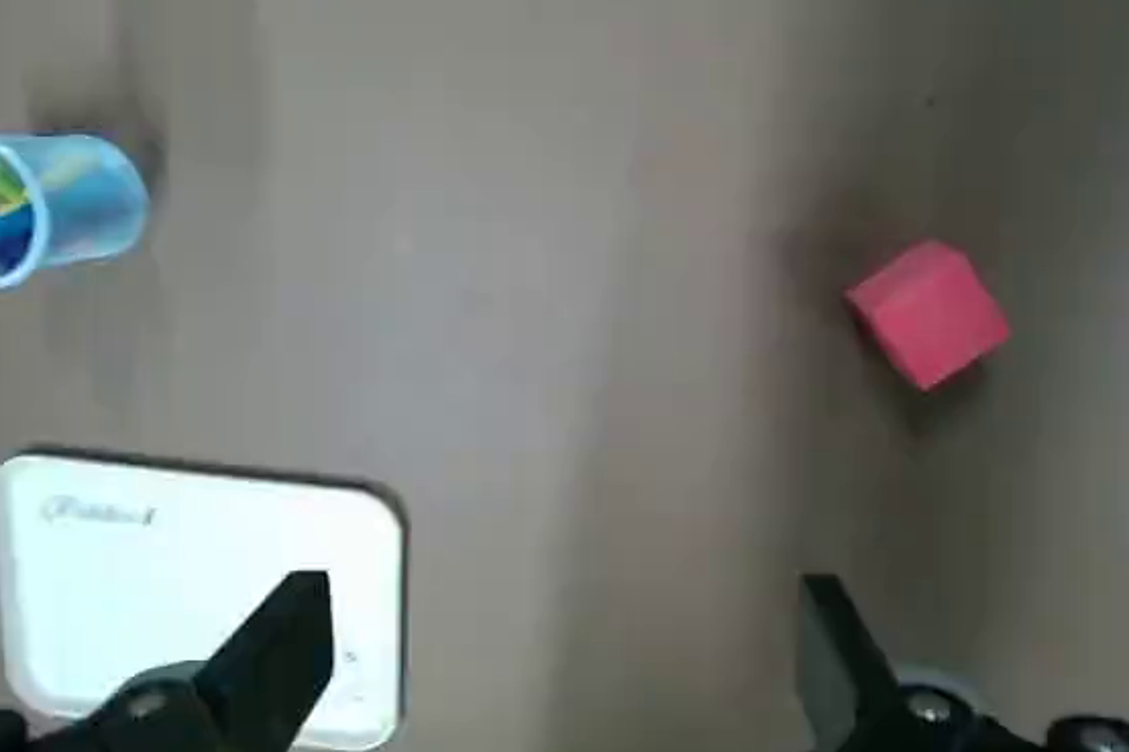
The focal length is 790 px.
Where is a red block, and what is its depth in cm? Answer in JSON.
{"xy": [926, 306], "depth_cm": 45.9}
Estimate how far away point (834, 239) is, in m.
0.52
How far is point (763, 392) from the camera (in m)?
0.54
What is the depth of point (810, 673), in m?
0.13
